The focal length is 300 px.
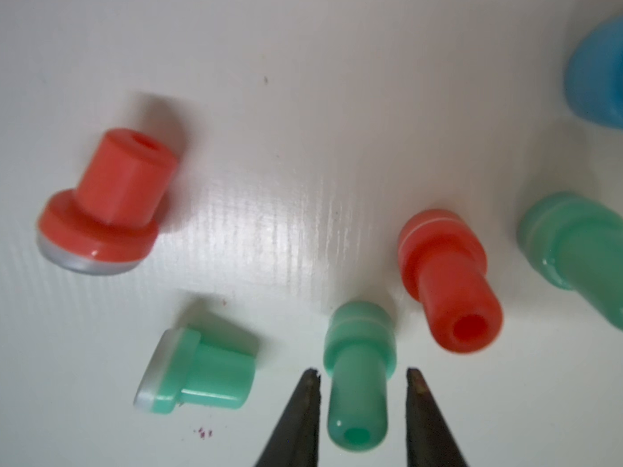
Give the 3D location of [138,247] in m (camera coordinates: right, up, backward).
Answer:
(-0.048, -0.003, -0.097)

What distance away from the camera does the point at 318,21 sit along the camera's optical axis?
7.7 cm

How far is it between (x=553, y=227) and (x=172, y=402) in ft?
0.434

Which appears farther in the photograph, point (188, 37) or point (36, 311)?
point (36, 311)

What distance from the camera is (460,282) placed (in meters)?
0.070

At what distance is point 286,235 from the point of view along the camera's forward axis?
10.5 cm

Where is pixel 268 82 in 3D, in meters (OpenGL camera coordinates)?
(-0.011, 0.040, -0.085)

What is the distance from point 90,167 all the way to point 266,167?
0.045 meters

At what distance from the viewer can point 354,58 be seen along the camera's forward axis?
0.080 m

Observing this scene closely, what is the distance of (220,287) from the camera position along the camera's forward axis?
0.118 metres

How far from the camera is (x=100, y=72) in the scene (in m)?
0.092

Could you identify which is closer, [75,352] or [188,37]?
[188,37]

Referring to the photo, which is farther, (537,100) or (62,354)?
(62,354)

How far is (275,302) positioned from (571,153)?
0.111 m

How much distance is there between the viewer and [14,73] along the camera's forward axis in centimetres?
9.6

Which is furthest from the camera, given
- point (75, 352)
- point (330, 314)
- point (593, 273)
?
point (75, 352)

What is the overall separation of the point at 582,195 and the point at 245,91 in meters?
0.110

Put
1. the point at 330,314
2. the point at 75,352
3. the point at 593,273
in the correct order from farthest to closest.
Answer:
1. the point at 75,352
2. the point at 330,314
3. the point at 593,273

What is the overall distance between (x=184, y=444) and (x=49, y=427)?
0.194 feet

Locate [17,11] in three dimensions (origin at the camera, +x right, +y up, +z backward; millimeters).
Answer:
(-74, 53, -89)

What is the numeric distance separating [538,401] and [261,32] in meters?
0.173

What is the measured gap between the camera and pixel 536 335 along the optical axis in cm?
10.9

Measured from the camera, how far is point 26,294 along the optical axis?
0.130m
